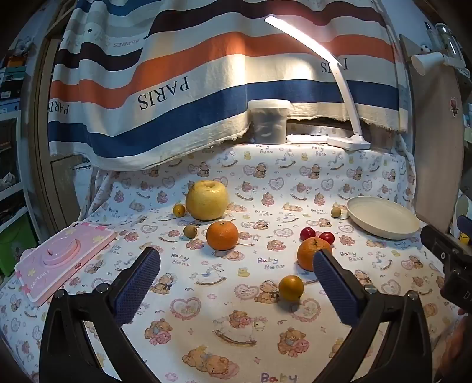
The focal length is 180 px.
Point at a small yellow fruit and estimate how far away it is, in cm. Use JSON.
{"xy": [179, 209], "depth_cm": 38.1}
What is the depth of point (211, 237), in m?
0.265
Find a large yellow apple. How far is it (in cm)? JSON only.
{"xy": [207, 198], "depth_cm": 34.3}
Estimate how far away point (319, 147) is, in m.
0.387
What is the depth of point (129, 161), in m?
0.349
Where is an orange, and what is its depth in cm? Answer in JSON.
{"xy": [221, 233], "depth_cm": 26.4}
